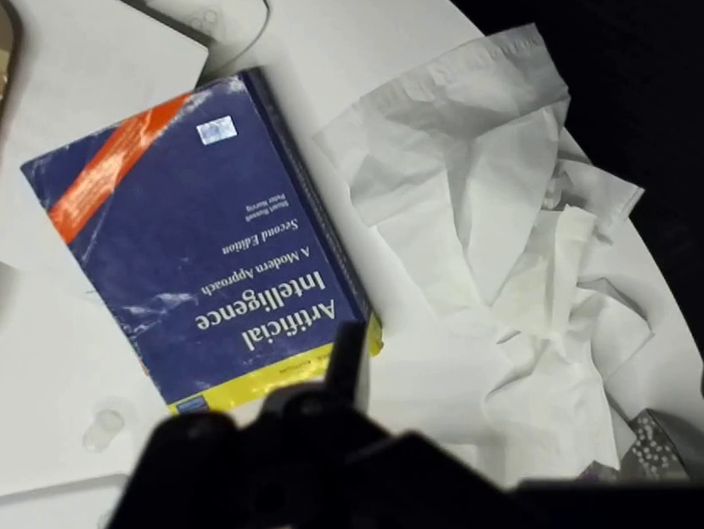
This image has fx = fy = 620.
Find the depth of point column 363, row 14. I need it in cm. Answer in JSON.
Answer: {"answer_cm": 46.7}
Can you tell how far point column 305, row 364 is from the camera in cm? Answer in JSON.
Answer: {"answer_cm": 51.8}
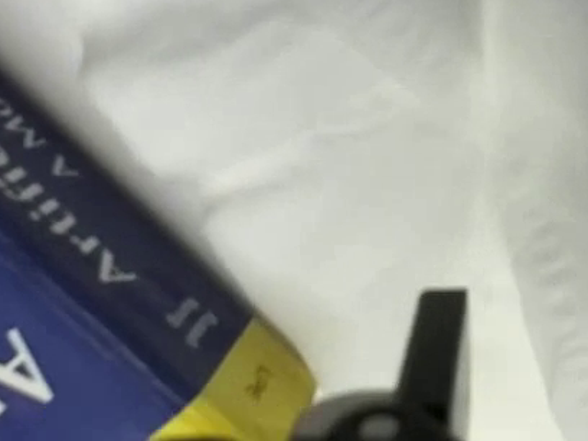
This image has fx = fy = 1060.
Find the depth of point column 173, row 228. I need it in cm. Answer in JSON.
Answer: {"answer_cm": 25.9}
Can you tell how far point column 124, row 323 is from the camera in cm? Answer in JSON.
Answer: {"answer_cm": 22.7}
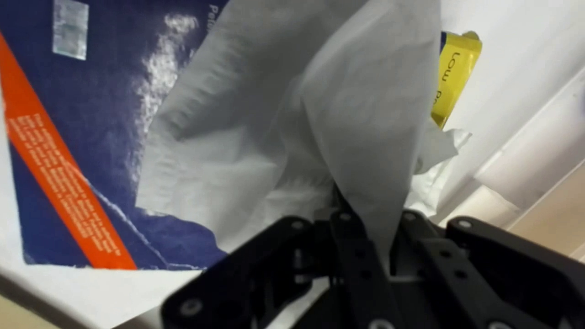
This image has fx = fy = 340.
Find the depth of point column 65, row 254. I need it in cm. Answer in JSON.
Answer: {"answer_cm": 19.0}
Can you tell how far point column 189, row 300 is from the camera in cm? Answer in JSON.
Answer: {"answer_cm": 8.6}
